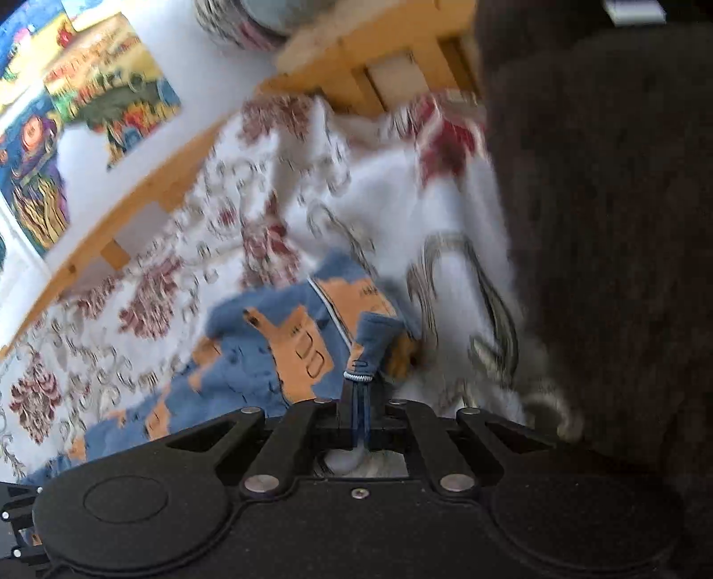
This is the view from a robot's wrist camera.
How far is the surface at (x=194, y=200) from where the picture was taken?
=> Close to 0.506 metres.
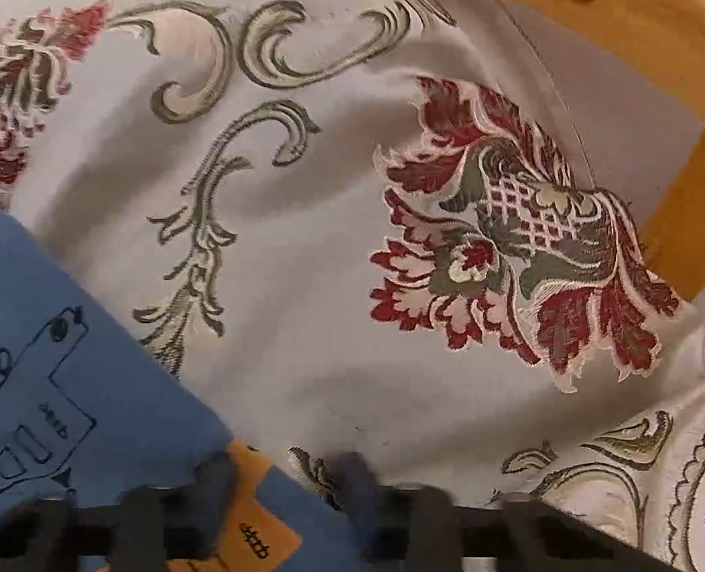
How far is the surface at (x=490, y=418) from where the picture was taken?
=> Close to 0.156 metres.
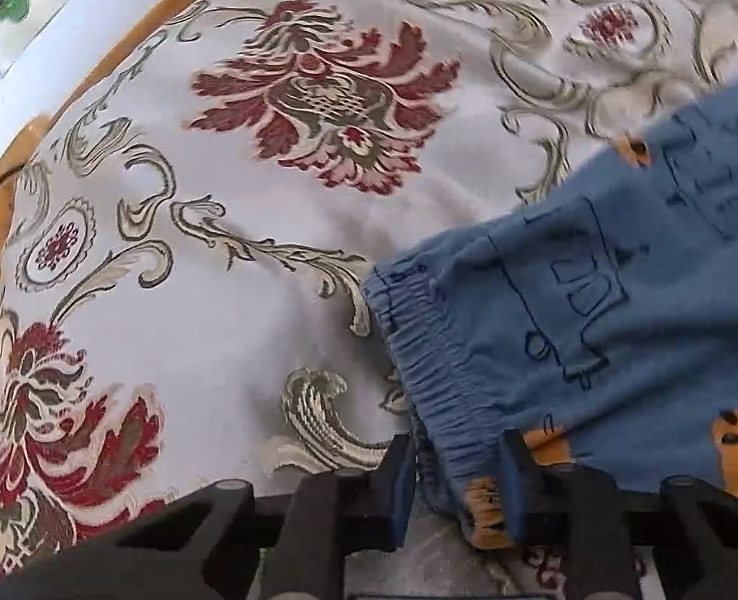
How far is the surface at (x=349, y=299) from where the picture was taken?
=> Close to 0.207 metres.
